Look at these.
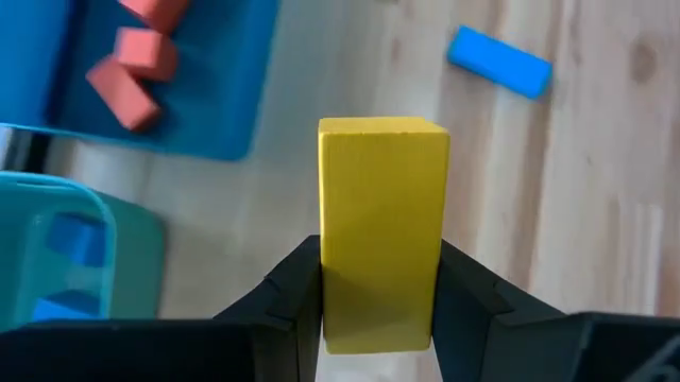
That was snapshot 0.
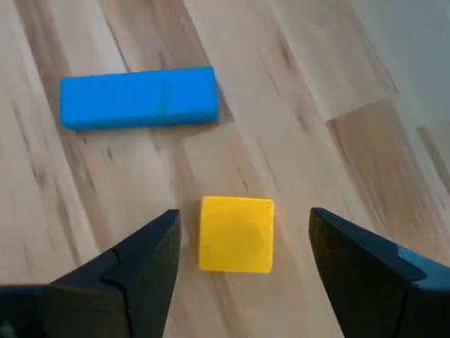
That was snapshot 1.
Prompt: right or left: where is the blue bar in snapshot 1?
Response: left

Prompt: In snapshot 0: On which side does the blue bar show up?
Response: right

